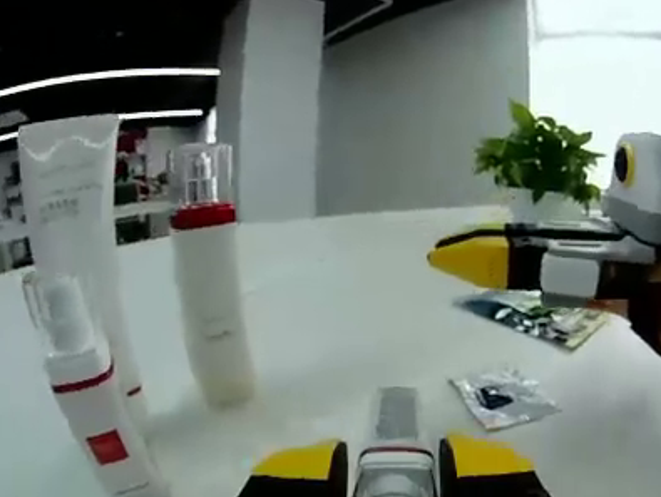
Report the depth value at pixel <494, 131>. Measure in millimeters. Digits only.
2337

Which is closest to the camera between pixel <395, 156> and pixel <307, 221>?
pixel <307, 221>

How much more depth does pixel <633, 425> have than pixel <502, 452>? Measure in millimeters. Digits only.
65

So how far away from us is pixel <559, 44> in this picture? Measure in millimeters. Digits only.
1815

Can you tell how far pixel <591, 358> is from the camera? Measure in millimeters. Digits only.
234

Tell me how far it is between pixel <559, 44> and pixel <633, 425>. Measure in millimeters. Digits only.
2682

